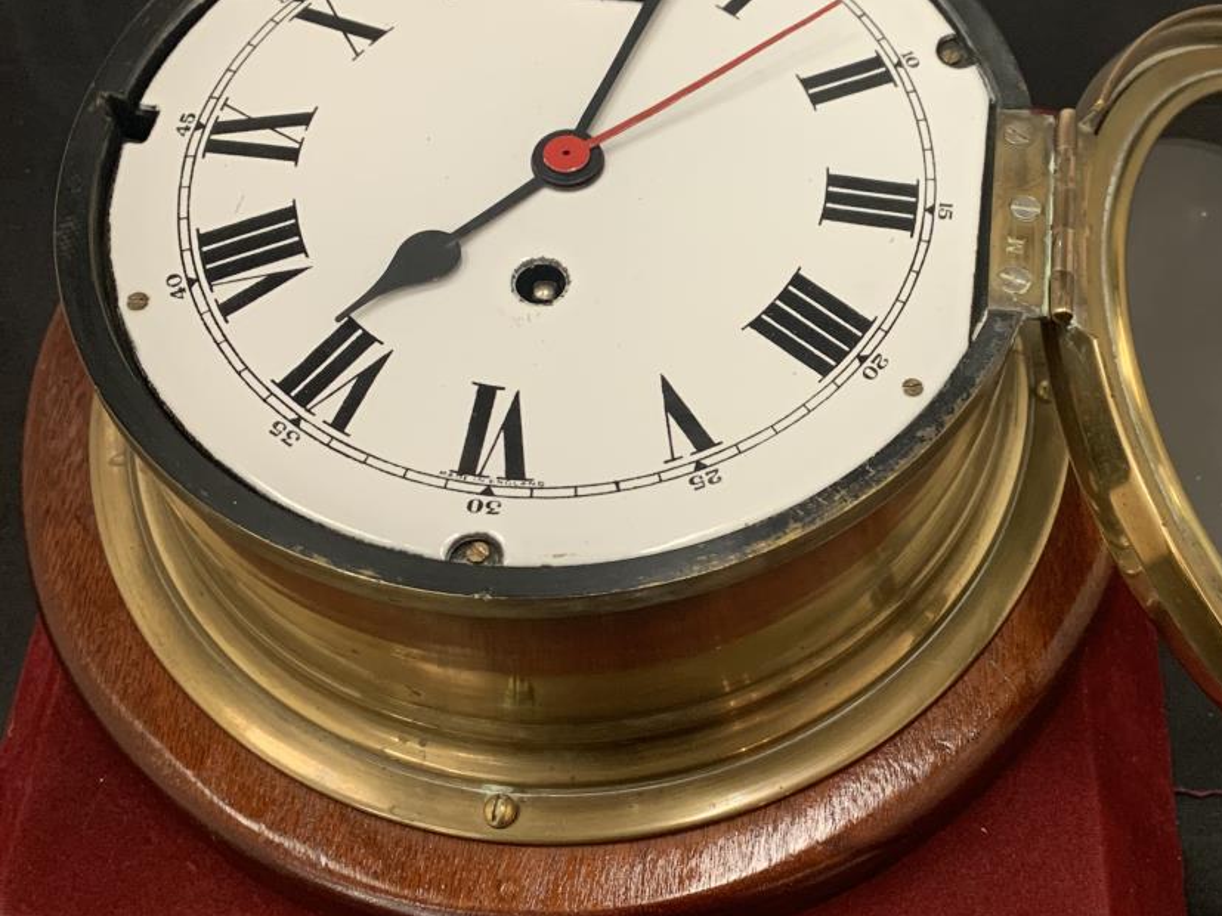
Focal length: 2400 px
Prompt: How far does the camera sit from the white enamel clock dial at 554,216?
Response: ~53.7 centimetres

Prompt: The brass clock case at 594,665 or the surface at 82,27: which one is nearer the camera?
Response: the brass clock case at 594,665

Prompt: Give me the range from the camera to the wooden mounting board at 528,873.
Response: ~54.5 centimetres

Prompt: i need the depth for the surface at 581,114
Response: ~55.2 centimetres

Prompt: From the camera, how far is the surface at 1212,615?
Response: ~50.6 centimetres

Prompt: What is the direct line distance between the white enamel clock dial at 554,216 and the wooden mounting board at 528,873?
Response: ~14.9 centimetres

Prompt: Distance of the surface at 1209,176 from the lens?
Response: ~59.0 centimetres

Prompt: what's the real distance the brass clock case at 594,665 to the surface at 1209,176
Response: ~19.7 centimetres

